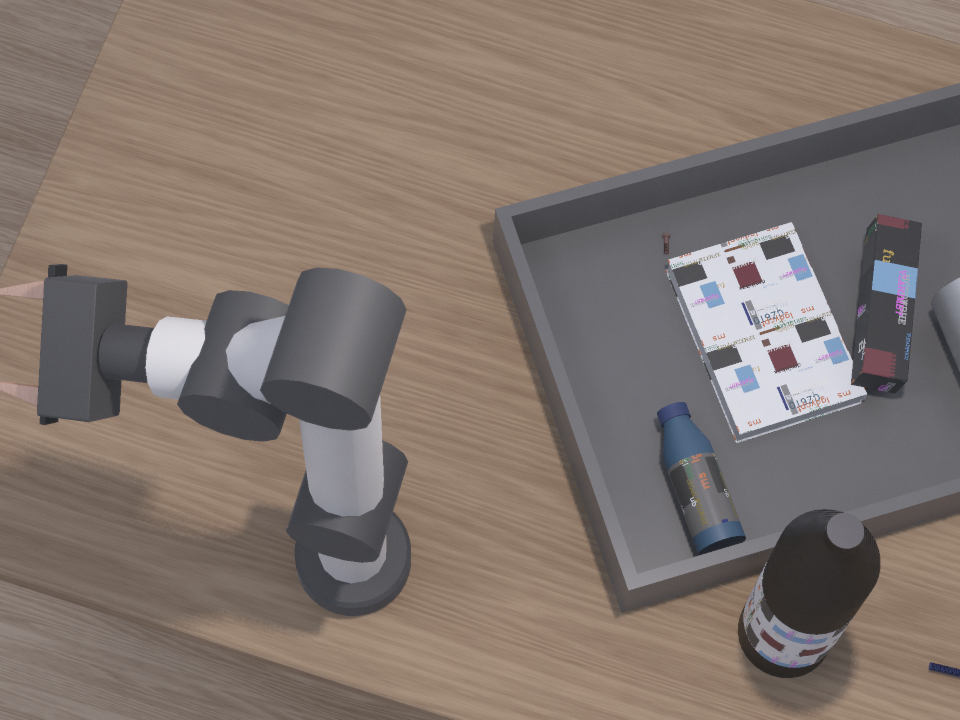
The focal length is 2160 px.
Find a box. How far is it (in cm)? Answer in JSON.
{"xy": [886, 304], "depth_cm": 207.4}
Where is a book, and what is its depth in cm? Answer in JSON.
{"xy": [764, 332], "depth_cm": 210.2}
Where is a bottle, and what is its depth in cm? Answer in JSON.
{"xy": [808, 592], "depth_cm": 178.0}
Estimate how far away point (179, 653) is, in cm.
269.9
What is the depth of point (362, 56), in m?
2.239
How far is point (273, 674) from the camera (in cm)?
269.2
